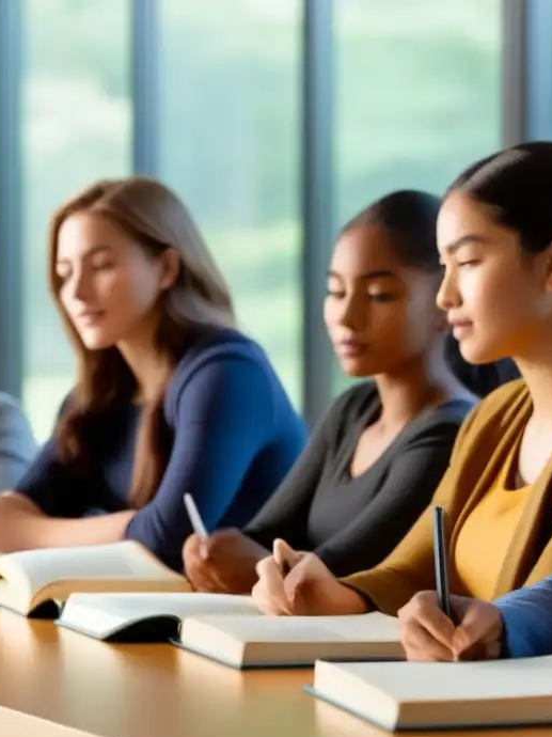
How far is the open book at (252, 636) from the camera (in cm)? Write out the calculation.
Endpoints: (57, 621), (399, 643)
True size ≈ 37.5 cm
Size in the image = √((399 - 57)² + (643 - 621)²) = 343 px
Focal length ≈ 2720 px
Distance from the camera = focal length × true size / size in the image = 2720 × 37.5 / 343 = 297.4 cm
